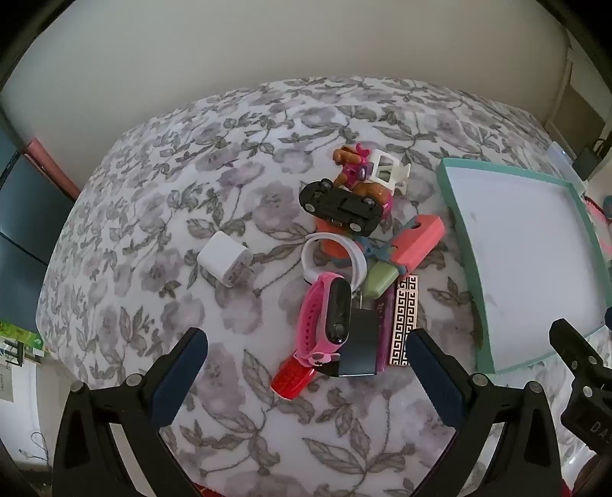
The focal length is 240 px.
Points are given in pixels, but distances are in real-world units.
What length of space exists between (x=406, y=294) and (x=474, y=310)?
78 millimetres

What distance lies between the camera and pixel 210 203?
28.7 centimetres

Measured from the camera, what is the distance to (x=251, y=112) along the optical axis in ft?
1.23

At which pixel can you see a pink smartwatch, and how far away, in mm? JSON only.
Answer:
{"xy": [329, 317], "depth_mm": 141}

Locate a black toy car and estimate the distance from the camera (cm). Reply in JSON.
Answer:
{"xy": [340, 204], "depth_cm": 19.6}

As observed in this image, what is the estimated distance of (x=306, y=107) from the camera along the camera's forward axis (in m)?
0.34

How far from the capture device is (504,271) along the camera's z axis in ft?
0.60

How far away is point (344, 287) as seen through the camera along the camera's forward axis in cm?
15.4

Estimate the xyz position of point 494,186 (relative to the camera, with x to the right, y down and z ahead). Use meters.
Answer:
(0.249, -0.101, 0.222)

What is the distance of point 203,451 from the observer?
6.33 inches

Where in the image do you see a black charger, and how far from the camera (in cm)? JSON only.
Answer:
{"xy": [359, 343], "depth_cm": 15.7}

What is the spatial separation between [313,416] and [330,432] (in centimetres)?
2.1

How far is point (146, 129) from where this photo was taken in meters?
0.49

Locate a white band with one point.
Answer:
(332,258)

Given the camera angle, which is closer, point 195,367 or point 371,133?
point 195,367

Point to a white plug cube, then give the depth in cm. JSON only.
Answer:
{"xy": [225, 258], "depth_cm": 21.7}

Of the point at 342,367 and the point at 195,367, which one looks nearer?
the point at 195,367

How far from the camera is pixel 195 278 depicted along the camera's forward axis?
0.24 metres

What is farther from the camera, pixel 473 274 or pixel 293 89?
pixel 293 89

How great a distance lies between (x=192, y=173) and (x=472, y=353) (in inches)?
16.59

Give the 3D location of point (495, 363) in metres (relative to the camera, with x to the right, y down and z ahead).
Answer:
(0.178, 0.094, 0.151)

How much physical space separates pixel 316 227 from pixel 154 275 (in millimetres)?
212

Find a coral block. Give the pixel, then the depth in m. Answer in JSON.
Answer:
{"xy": [416, 238], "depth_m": 0.185}
